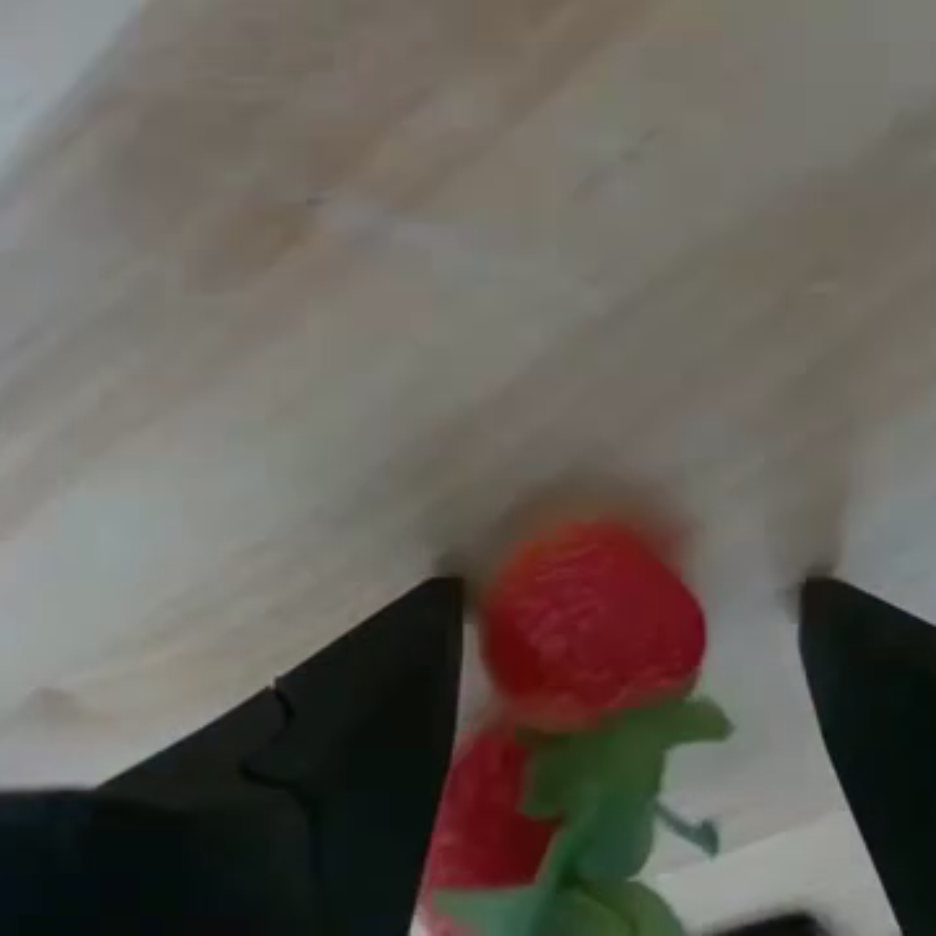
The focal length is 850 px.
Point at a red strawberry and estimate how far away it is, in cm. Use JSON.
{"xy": [594, 625], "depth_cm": 9.6}
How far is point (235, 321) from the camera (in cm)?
8.6
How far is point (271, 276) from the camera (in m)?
0.083
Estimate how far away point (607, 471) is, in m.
0.095
